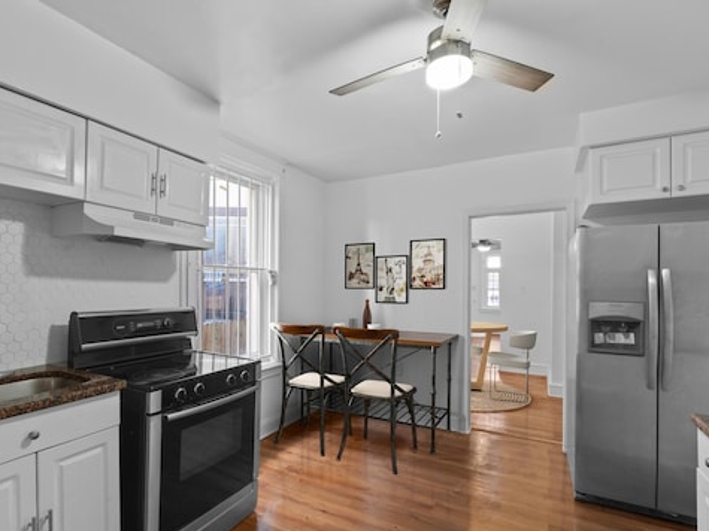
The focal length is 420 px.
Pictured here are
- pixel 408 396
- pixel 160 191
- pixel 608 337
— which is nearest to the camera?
pixel 160 191

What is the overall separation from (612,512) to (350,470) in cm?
163

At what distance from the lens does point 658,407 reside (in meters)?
2.53

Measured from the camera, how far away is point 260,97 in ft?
8.65

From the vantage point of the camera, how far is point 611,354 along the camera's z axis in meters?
2.66

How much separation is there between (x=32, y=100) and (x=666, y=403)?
3549 mm

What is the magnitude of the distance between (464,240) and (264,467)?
2.61m

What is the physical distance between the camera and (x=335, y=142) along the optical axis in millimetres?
3454

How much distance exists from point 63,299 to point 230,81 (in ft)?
4.89

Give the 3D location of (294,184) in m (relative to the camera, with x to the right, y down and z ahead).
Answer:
(-0.61, -0.81, 4.18)

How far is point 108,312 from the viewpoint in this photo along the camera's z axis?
2044mm

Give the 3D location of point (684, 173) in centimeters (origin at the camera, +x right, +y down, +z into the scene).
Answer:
(199, -55, 272)

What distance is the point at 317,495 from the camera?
8.45 feet

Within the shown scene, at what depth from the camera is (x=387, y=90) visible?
2583mm

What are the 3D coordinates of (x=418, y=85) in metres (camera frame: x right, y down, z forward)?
(0.36, -1.05, 2.53)

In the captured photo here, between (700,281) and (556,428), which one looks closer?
(700,281)

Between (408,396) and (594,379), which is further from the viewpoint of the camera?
(408,396)

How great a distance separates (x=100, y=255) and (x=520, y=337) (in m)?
4.71

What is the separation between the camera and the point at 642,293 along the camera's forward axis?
2.60 m

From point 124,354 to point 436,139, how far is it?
2702 millimetres

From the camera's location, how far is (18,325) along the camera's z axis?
1.83m

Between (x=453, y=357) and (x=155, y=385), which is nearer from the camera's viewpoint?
(x=155, y=385)

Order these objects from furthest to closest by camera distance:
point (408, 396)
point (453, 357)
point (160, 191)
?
point (453, 357)
point (408, 396)
point (160, 191)
